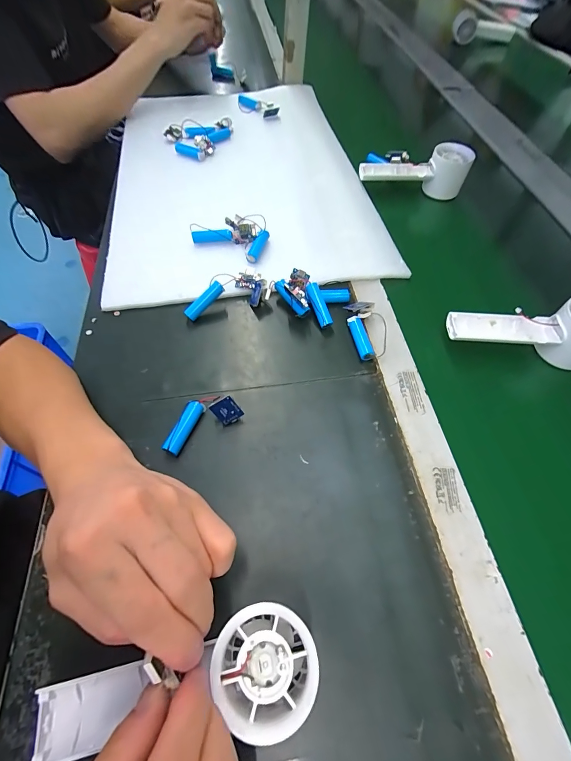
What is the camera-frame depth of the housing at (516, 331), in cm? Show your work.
Edges: (446, 332), (570, 332)
True size across the line of sight ≈ 12.7 cm
Size in the image = 570 - 446 = 124 px
Focal length ≈ 340 px
Distance from the camera = focal length × true size / size in the image = 340 × 12.7 / 124 = 34.8 cm
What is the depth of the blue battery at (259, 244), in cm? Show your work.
Edges: (266, 230), (249, 262)
True size across the line of sight ≈ 4.5 cm
Size in the image = √((266 - 249)² + (262 - 230)²) = 36 px
Distance from the camera = focal length × true size / size in the image = 340 × 4.5 / 36 = 42.5 cm
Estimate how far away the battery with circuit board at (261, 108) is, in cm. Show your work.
Edges: (237, 101), (278, 114)
True size across the line of sight ≈ 8.1 cm
Size in the image = √((278 - 237)² + (114 - 101)²) = 43 px
Distance from the camera = focal length × true size / size in the image = 340 × 8.1 / 43 = 64.0 cm
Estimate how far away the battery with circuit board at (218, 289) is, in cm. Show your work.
Edges: (186, 308), (264, 289)
True size across the line of sight ≈ 9.0 cm
Size in the image = √((264 - 186)² + (308 - 289)²) = 80 px
Distance from the camera = focal length × true size / size in the image = 340 × 9.0 / 80 = 38.2 cm
